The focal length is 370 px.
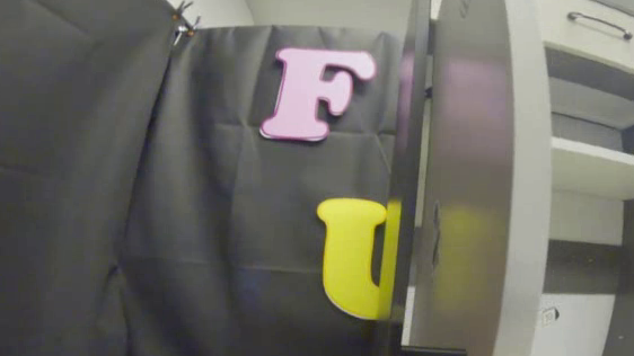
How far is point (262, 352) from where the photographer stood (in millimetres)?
472

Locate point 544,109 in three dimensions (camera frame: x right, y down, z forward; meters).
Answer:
(0.068, -0.027, 0.094)

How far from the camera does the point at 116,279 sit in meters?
0.50

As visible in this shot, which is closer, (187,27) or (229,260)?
(229,260)

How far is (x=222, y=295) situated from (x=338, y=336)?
0.18 metres

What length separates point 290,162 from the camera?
527mm

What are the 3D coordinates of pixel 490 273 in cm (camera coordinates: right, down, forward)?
(5.4, 3.3, 10.0)

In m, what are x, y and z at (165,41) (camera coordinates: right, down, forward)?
(-0.294, -0.303, 0.602)

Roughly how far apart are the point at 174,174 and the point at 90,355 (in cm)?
36.0

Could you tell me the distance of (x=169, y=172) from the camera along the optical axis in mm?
540

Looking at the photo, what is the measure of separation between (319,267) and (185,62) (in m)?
0.46

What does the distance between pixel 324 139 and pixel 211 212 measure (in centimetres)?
20.6

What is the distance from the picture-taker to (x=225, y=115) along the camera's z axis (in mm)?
552

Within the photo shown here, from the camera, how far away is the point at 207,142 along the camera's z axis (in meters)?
0.55

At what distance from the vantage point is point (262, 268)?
49.9cm

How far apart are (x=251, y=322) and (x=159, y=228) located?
0.22 metres

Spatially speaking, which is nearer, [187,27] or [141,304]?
[141,304]

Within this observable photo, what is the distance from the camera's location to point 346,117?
1.762ft

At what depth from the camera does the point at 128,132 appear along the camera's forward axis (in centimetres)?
53.9

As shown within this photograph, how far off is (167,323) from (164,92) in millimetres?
432
